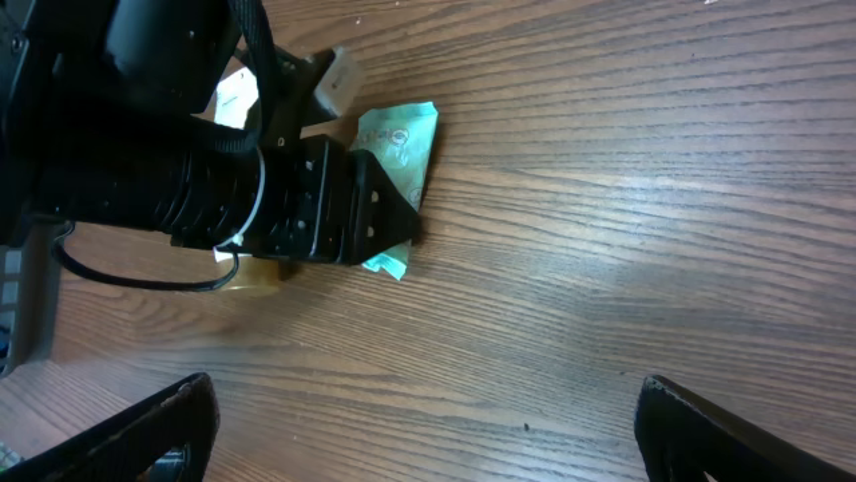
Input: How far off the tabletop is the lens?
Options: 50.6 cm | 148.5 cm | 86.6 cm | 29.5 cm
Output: 29.5 cm
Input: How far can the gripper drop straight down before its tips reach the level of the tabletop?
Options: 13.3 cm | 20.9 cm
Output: 20.9 cm
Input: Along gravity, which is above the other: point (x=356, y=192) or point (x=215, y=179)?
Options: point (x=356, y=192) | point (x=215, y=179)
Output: point (x=215, y=179)
